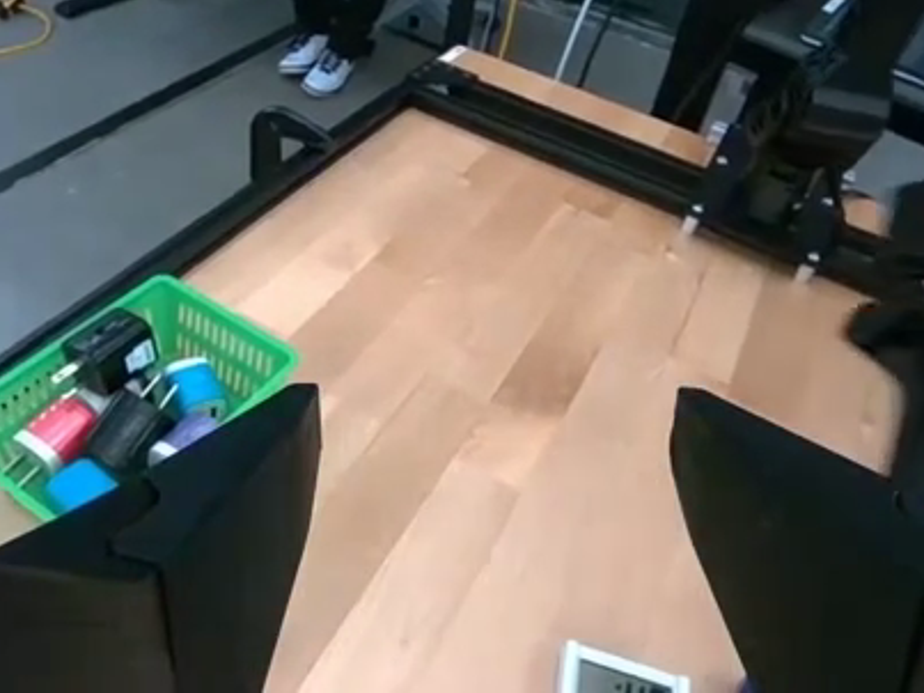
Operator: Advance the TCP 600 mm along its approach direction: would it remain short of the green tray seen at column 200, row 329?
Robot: No.
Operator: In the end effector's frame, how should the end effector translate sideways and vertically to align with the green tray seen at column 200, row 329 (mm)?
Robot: The in-plane displacement from the gripper axis to the green tray seen at column 200, row 329 amounts to 150 mm to the left and 126 mm down.
